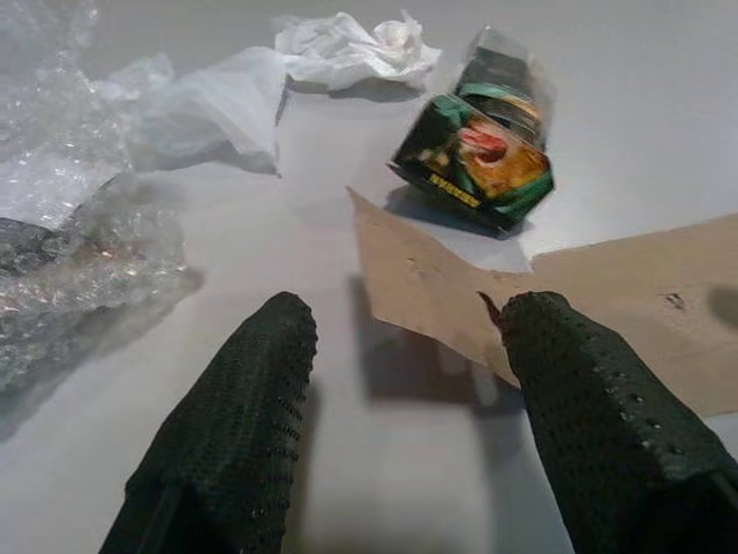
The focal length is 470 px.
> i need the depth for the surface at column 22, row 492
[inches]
4.5
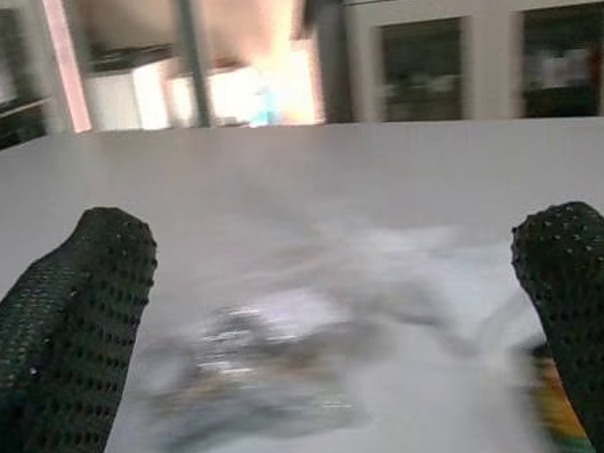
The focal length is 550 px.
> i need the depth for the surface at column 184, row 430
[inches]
9.1
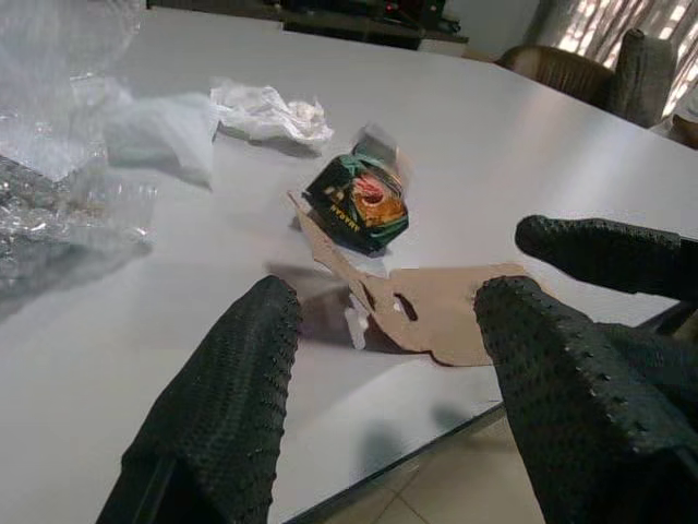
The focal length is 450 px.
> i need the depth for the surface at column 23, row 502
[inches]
4.2
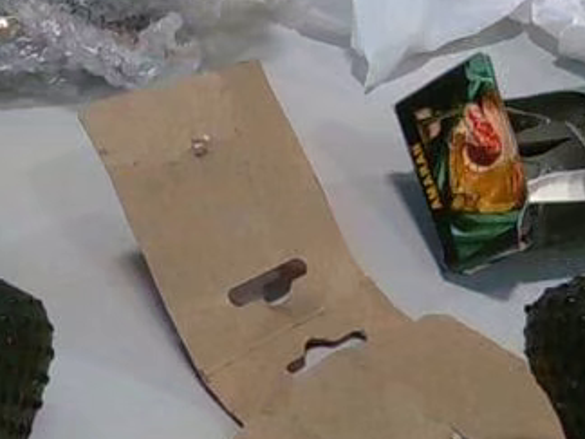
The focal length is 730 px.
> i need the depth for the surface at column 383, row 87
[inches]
10.3
